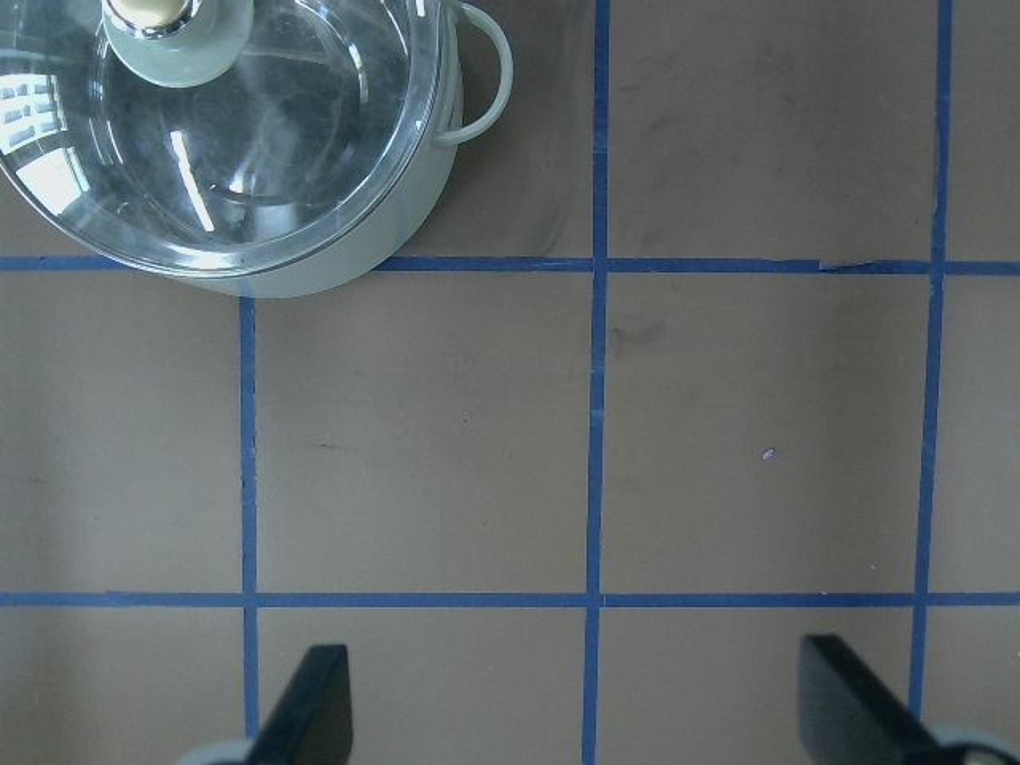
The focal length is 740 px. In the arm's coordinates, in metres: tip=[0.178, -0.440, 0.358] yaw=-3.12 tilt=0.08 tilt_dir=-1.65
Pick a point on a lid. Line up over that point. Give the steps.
Lid: at (235, 174)
Going straight down, the gripper lands at: (529, 456)
Gap right in the image ≈ -0.171 m
Gap up in the image ≈ 0.178 m
Image right, in the arm's axes = (cos(yaw), sin(yaw)) = (cos(-3.12), sin(-3.12)) = (-1.000, -0.022)
Image up, in the arm's axes = (-sin(yaw), cos(yaw)) = (0.022, -1.000)
Move = gap right * image right + gap up * image up = -0.171 * (-1.000, -0.022) + 0.178 * (0.022, -1.000) = (0.175, -0.174) m
Goal = tip + move = (0.178, -0.440) + (0.175, -0.174) = (0.353, -0.614) m
Length of the move = sqrt(0.175^2 + (-0.174)^2) = 0.247 m
Lined up before moving (within 0.02 m)? 0.247 >= 0.02, so no
